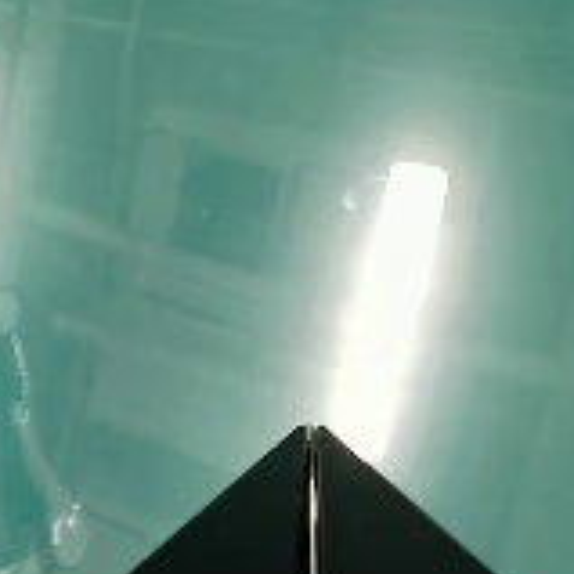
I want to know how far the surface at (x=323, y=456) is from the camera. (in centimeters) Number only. 14.9
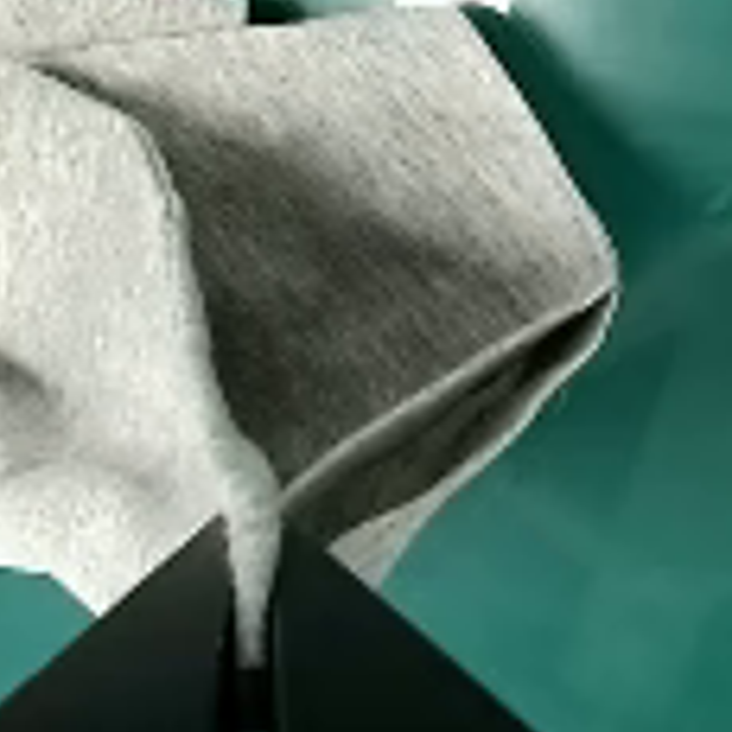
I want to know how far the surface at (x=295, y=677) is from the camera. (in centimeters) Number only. 12.5
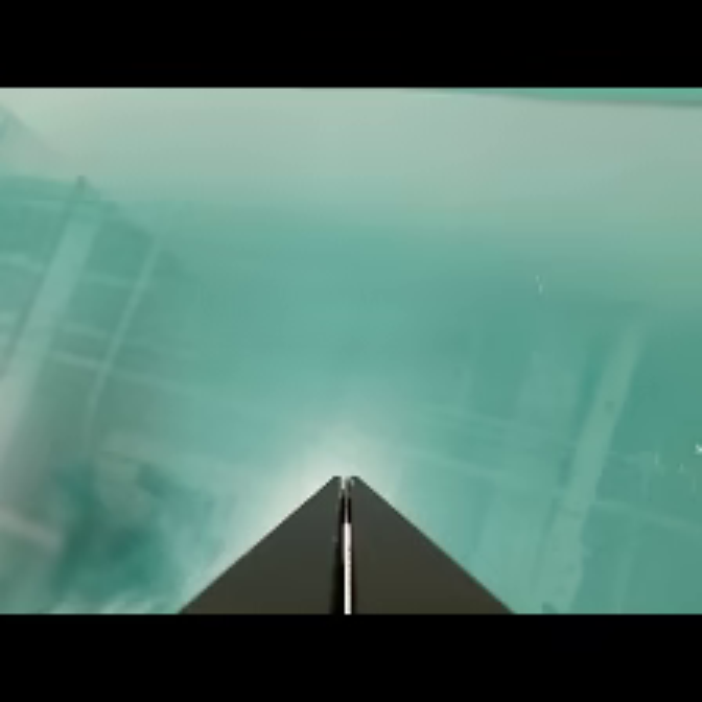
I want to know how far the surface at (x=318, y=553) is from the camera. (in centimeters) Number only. 12.6
